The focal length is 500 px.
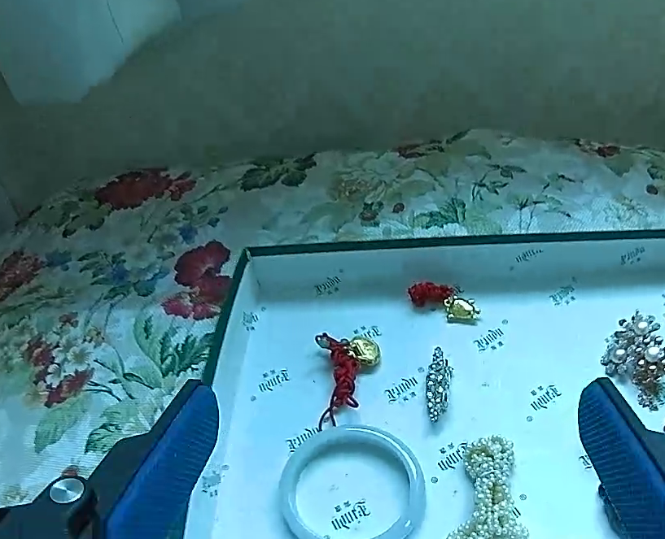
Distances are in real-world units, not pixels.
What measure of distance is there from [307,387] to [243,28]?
34.3 centimetres

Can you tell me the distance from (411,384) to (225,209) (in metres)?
0.25

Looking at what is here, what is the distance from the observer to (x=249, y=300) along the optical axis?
311 mm

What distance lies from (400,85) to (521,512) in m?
0.40

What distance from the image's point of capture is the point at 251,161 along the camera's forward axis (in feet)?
1.58

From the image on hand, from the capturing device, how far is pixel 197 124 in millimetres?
491

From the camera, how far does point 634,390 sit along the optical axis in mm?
232

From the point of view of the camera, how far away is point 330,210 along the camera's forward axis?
40.5 centimetres

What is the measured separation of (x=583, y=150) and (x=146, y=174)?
17.17 inches

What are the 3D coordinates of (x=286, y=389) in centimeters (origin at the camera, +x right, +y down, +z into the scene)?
(-2.6, 6.7, 27.3)

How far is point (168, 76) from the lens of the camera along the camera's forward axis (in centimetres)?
46.3

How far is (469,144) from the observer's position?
42.2 cm

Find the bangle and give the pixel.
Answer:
(353, 491)

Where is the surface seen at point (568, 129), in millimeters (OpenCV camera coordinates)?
(252, -152, 484)

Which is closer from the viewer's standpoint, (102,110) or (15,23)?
(15,23)

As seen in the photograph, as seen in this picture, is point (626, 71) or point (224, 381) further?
point (626, 71)

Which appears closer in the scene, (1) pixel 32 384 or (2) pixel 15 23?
(2) pixel 15 23

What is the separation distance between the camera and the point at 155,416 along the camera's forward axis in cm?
27.4
